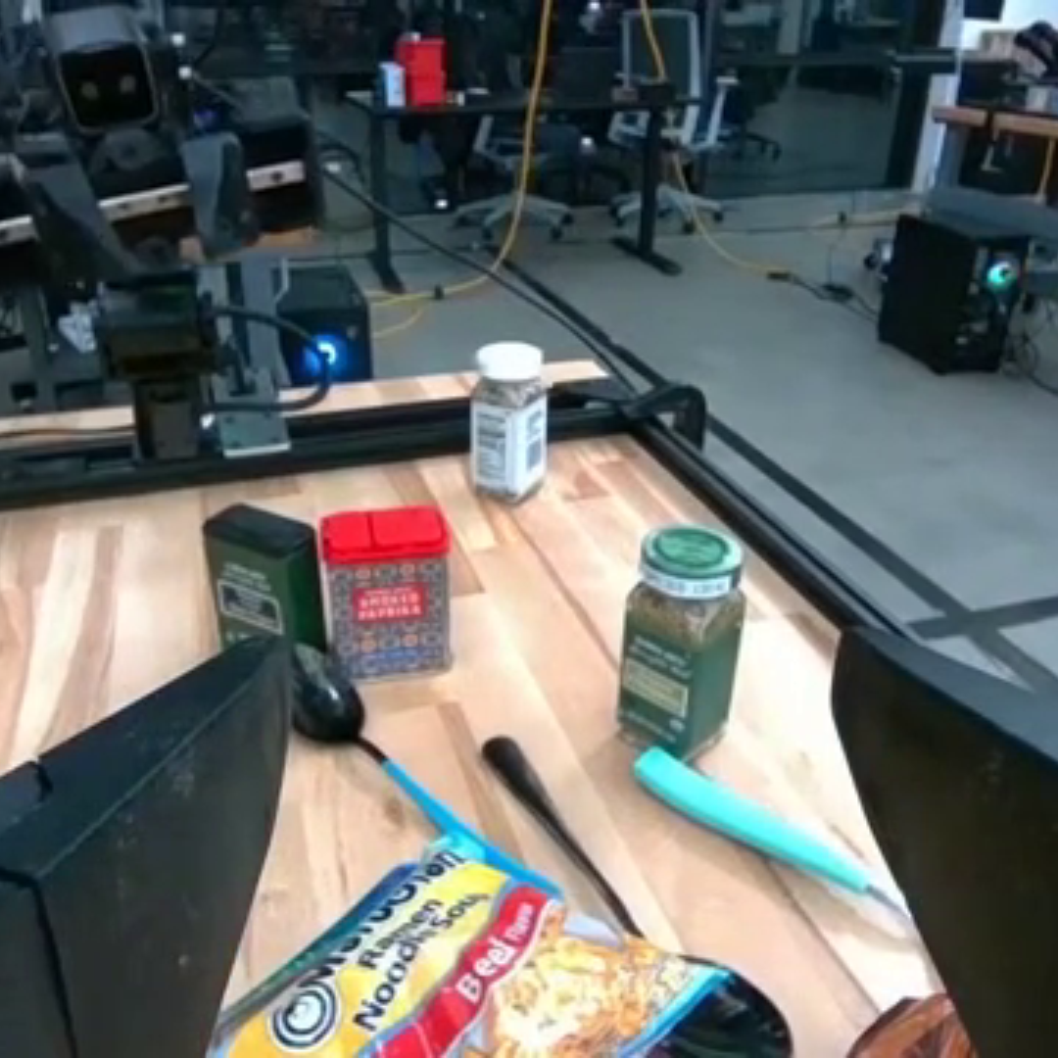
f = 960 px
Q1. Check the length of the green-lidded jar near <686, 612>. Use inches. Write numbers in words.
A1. Four inches.

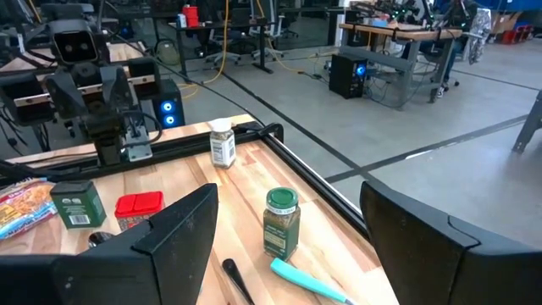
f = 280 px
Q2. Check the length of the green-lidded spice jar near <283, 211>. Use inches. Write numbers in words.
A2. Four inches.

